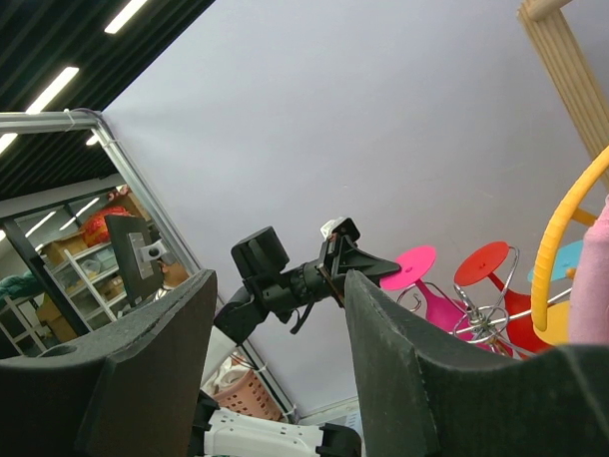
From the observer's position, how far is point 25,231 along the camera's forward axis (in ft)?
13.227

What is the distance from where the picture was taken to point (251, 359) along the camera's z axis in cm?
100.4

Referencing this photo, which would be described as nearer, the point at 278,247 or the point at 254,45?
the point at 278,247

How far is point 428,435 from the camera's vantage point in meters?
0.062

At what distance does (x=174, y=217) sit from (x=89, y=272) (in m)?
3.642

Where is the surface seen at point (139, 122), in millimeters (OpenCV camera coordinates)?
(-391, -252, 908)

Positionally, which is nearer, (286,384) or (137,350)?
(137,350)

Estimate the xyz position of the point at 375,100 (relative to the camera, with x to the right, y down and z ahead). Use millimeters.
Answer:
(138, -249, 755)

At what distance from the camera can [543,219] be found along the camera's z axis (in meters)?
0.738

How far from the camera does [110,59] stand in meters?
2.920

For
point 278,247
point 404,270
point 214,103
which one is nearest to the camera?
point 404,270

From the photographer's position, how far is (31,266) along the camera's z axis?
3.918 metres

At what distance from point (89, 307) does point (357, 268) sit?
432.0 cm

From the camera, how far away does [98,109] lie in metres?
3.484

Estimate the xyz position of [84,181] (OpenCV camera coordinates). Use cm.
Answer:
(-264.9, -57.1, 459.1)

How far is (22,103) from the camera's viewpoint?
2707mm

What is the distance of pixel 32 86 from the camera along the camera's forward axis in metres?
2.610

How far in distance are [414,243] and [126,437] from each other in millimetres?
792

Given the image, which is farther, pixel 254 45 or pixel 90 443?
pixel 254 45

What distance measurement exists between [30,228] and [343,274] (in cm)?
464.2

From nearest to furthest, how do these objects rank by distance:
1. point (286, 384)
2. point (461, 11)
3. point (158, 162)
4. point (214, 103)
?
point (461, 11), point (214, 103), point (158, 162), point (286, 384)

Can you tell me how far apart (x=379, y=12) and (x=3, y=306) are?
4.749 meters

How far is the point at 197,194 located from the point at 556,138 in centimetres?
74.5
